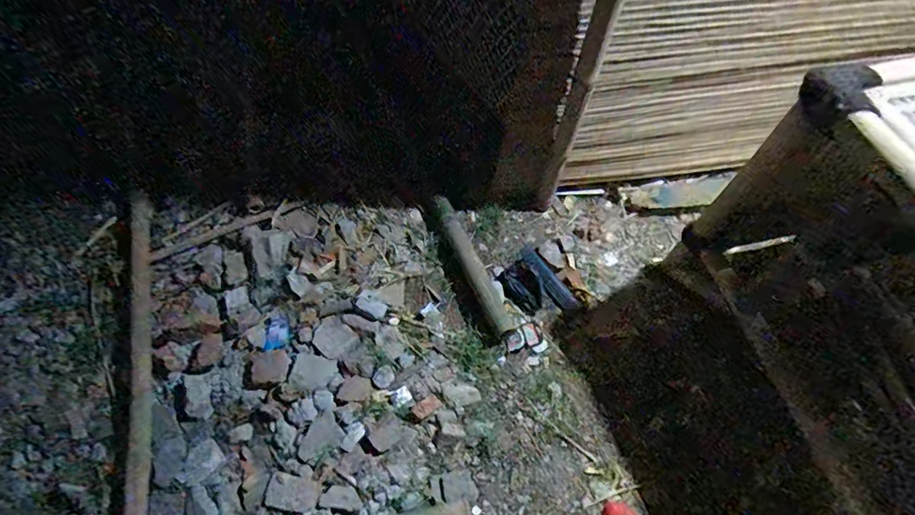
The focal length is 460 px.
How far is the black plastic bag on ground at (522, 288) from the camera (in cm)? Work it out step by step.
Edges: (504, 268), (537, 311)
Real size ≈ 20.5 cm
Size in pixels = sqrt((537 - 504)^2 + (311 - 268)^2) = 54 px
Distance = focal length * real size / size in pixels = 460 * 20.5 / 54 = 174.6 cm
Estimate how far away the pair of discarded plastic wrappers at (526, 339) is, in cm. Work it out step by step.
Edges: (503, 342), (549, 342)
Real size ≈ 15.2 cm
Size in pixels = 549 - 503 = 46 px
Distance = focal length * real size / size in pixels = 460 * 15.2 / 46 = 152.0 cm
